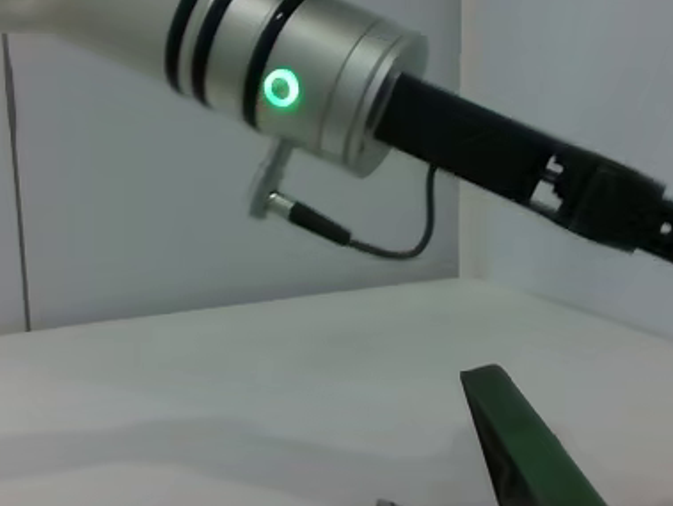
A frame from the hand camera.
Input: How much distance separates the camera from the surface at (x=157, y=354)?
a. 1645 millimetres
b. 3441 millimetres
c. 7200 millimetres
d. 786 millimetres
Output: d.
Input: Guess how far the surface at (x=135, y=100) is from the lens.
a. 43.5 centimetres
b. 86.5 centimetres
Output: b.
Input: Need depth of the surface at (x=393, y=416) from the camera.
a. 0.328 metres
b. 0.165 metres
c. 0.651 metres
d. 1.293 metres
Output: c.
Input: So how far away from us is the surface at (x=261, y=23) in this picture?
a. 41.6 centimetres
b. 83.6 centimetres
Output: a.
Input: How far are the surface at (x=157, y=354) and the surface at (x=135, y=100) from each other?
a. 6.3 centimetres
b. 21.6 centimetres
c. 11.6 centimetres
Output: b.
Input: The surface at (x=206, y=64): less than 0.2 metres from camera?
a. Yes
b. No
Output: b.
